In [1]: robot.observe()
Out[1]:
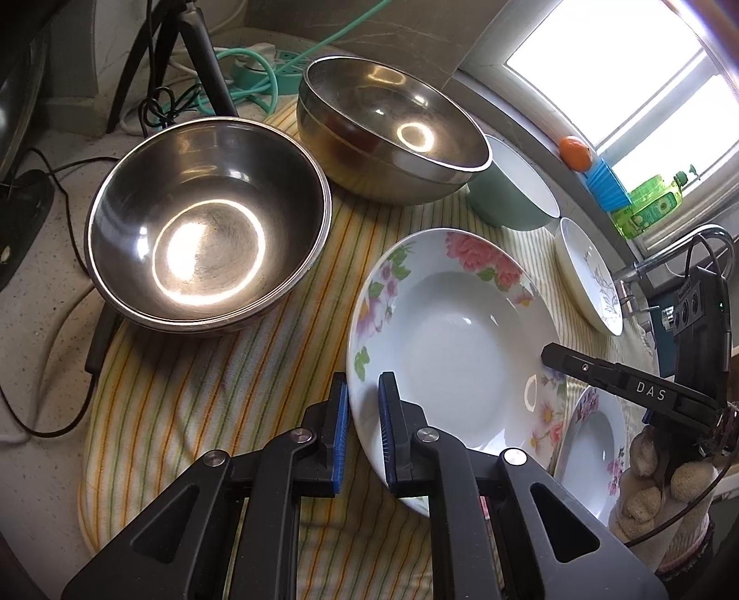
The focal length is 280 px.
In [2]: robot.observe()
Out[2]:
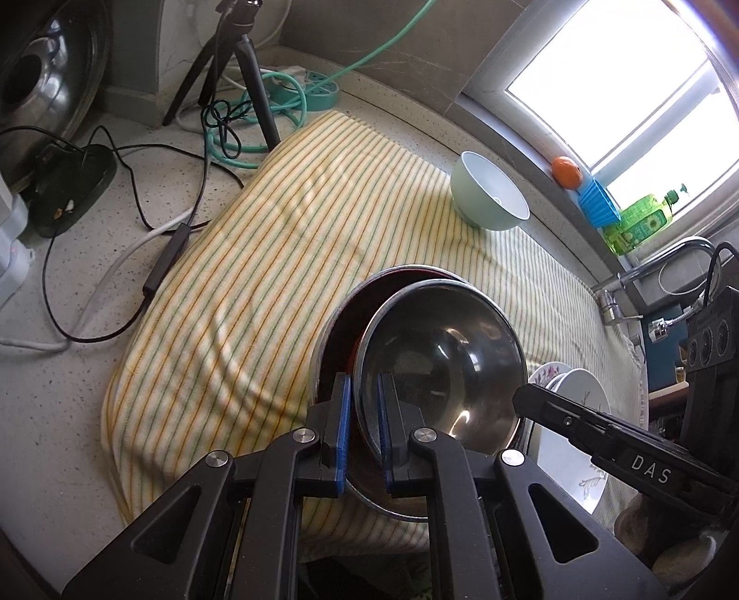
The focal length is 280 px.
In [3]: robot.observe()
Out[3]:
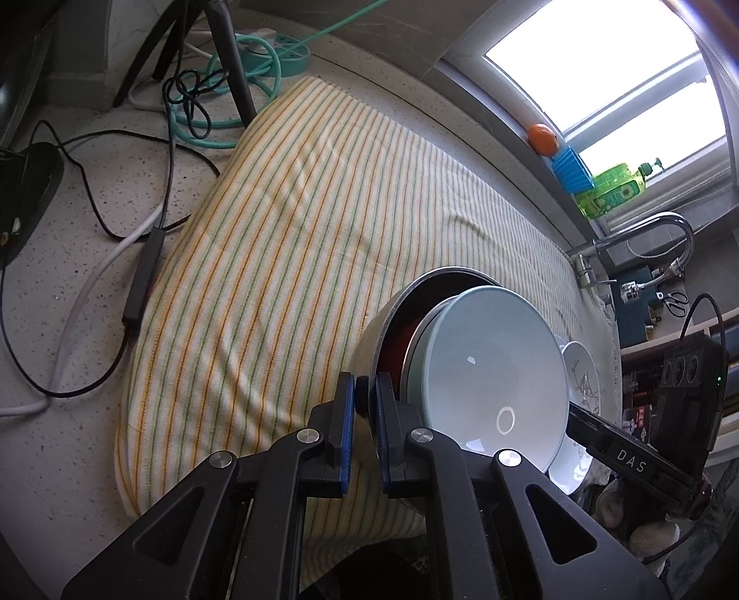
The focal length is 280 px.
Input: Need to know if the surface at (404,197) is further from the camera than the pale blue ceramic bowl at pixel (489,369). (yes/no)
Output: yes
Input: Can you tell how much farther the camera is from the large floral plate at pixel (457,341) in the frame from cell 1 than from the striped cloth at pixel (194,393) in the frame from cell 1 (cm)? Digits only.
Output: 6.3
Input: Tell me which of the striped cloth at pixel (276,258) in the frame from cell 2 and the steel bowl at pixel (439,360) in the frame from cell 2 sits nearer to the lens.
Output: steel bowl
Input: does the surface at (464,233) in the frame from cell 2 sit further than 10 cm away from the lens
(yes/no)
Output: yes
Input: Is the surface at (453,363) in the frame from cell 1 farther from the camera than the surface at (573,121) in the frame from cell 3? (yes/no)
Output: no
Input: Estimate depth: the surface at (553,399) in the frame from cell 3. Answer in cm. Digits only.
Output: 13.8
